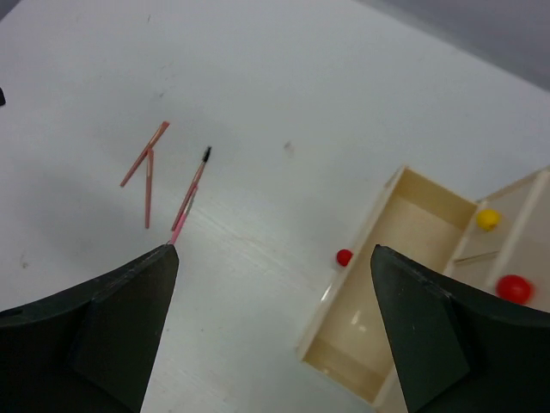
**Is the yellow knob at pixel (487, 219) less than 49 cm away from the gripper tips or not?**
yep

